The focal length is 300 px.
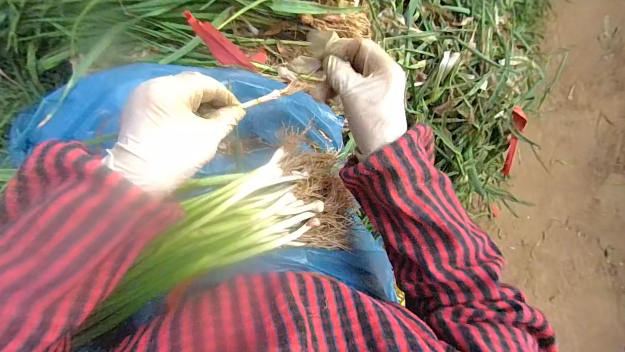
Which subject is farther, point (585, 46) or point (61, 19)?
point (585, 46)

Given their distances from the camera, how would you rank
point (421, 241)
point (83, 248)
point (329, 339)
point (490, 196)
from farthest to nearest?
point (490, 196) > point (421, 241) > point (329, 339) > point (83, 248)

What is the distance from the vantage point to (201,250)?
32.2cm

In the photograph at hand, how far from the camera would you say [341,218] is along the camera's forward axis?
35.9 centimetres

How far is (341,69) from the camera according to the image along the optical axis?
266 millimetres

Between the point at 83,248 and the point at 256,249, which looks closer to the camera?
the point at 83,248

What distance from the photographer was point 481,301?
275 millimetres

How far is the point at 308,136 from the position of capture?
0.40 m

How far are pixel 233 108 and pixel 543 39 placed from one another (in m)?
1.14

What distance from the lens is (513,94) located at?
0.60 metres

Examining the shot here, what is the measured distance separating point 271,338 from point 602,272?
135.1 centimetres

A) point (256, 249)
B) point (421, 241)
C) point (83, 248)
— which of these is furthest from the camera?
point (256, 249)

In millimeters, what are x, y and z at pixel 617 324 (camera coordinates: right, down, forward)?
(1116, 542, 1081)

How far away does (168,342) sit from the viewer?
203 mm

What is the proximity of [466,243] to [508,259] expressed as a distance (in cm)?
89.0

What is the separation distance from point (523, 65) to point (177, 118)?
0.65m

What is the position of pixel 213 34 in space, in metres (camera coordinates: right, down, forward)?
(-0.106, -0.151, 0.315)

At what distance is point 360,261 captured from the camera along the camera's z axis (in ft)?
1.34

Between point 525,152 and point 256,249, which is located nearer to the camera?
point 256,249

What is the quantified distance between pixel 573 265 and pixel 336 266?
108.6 centimetres

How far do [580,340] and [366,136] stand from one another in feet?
4.36

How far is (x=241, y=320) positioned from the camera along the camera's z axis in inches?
8.87

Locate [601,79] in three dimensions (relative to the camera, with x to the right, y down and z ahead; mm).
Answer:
(960, -321, 982)
